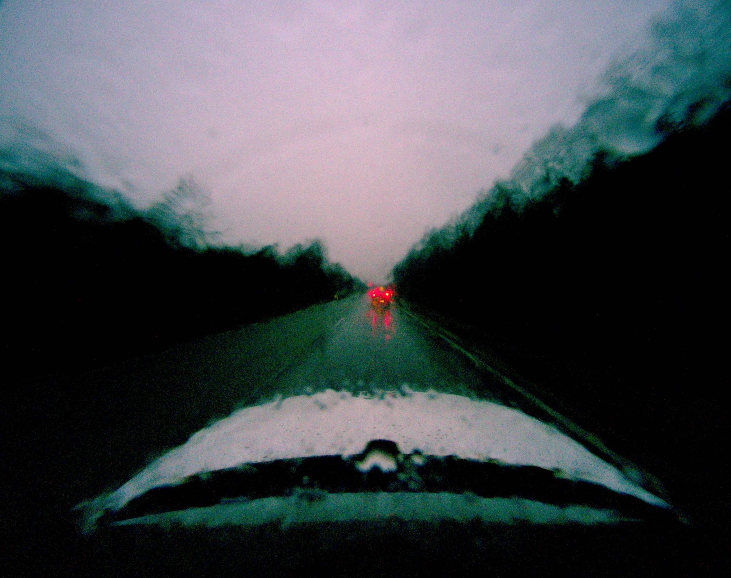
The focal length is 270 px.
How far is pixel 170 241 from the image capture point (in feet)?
45.5

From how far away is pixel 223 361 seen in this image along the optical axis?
6.02 metres

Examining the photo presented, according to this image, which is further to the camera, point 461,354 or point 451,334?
point 451,334

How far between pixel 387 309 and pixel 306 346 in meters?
16.3

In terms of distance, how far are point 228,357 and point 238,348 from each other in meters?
0.84

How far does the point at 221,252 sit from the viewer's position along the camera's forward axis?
21.0 metres

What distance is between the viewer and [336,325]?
11.7 meters

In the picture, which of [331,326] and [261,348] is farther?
[331,326]

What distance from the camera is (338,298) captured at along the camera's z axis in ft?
154

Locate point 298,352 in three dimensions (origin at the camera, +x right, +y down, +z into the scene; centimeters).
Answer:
(-177, 158, 673)

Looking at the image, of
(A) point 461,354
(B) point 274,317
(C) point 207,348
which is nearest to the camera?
(A) point 461,354

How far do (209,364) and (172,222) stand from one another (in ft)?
38.0

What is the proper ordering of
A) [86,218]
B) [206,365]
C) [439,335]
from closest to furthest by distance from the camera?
[206,365] < [439,335] < [86,218]

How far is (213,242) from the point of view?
795 inches

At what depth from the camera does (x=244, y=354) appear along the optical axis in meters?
6.56

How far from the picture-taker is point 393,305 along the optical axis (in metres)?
23.5

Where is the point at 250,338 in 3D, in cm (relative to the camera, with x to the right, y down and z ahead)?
(-389, 164, 889)

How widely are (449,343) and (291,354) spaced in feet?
14.0

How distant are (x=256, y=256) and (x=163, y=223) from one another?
11272 mm

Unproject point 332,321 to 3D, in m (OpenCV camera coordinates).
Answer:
(-1.76, 1.58, 12.72)

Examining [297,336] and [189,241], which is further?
[189,241]

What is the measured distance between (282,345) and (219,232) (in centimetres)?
1545

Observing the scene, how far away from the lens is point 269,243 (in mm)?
34546
